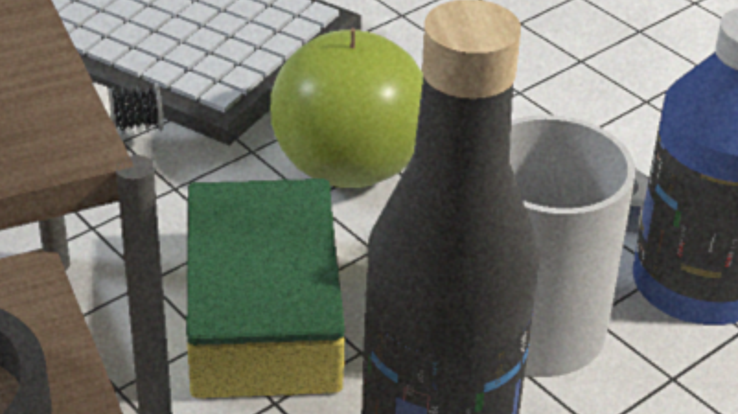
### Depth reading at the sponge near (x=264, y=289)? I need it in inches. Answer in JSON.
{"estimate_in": 26.1}

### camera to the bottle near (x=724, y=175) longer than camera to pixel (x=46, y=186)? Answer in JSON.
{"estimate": true}

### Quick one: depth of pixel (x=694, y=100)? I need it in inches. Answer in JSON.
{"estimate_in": 25.8}

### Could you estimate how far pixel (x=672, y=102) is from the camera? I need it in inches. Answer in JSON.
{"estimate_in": 26.2}

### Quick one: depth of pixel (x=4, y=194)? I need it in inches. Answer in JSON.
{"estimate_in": 18.8}

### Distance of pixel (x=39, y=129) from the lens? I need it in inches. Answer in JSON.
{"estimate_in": 19.8}

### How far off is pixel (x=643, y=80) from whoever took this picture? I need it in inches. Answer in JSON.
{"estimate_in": 33.7}

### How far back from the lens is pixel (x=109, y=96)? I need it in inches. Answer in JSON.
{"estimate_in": 30.3}

